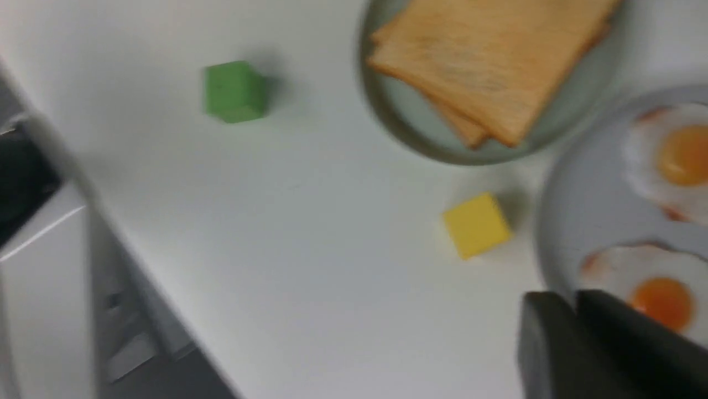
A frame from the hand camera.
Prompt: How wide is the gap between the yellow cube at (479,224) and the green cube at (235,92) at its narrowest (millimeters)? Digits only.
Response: 166

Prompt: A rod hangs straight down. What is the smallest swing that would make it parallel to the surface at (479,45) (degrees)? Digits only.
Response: 82

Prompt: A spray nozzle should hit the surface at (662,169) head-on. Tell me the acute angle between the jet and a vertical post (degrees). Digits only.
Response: 12

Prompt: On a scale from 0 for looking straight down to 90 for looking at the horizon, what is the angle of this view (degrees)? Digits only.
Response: 16

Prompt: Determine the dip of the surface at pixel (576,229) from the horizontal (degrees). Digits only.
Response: 2

